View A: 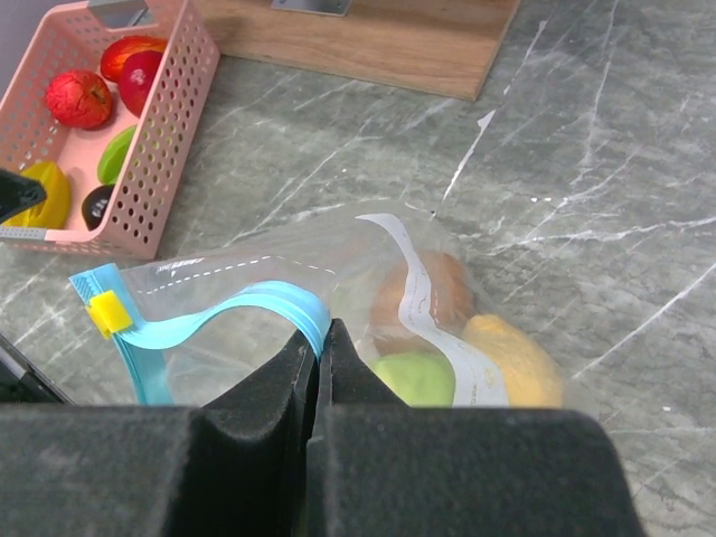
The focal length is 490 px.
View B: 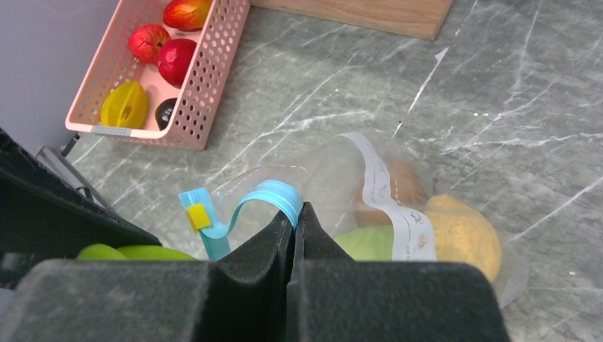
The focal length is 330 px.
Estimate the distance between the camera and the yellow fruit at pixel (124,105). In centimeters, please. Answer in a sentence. From where the picture was taken, the yellow fruit at pixel (124,105) is about 52 cm away.
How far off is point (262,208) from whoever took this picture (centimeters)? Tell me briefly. Along the camera's viewing axis, point (262,208) is 42 cm out.
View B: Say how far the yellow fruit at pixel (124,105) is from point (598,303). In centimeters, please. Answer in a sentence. Going straight from the yellow fruit at pixel (124,105) to point (598,303) covers 63 cm.
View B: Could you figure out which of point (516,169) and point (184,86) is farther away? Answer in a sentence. Depth comparison of point (516,169) and point (184,86): the farther is point (184,86).
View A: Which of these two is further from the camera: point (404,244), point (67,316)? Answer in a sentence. Ranking point (404,244) and point (67,316) by depth, the farther comes out as point (67,316).
